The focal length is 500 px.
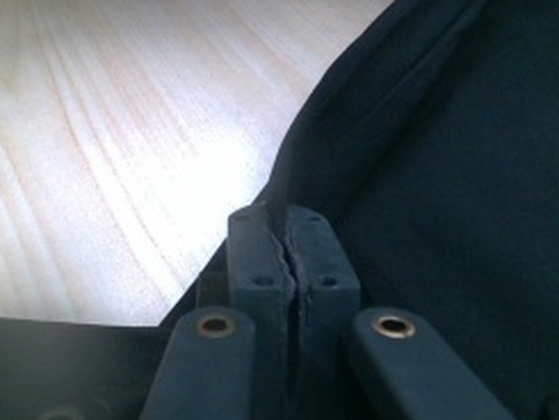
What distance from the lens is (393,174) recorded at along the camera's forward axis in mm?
149

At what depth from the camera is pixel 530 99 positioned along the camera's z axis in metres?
0.175

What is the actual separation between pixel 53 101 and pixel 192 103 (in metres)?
0.043

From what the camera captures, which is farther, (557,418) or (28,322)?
(28,322)

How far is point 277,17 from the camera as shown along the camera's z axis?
171 mm

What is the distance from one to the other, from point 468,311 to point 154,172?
86 millimetres

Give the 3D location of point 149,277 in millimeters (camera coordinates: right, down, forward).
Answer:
(-32, 17, 119)

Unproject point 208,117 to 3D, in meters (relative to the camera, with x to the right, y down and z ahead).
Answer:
(-0.021, -0.027, 0.146)

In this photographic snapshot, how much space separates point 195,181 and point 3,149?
57 mm

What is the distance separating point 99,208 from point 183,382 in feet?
0.264

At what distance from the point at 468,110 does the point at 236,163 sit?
8.4cm

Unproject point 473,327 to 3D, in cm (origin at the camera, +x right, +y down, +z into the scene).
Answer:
(4.2, 2.6, 11.3)

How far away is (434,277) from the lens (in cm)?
12.4

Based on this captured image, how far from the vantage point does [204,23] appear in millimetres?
168

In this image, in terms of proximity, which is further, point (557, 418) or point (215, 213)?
point (215, 213)

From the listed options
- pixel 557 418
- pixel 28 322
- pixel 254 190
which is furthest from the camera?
pixel 254 190

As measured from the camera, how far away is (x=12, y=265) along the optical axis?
4.64 inches

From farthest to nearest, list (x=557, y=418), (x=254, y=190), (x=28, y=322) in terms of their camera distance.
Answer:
(x=254, y=190) → (x=28, y=322) → (x=557, y=418)

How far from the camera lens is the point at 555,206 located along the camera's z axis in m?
0.139

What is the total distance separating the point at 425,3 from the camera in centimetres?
17.5

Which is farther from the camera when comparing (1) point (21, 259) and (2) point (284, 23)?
(2) point (284, 23)

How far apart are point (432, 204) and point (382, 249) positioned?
0.070ft

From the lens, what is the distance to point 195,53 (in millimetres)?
160
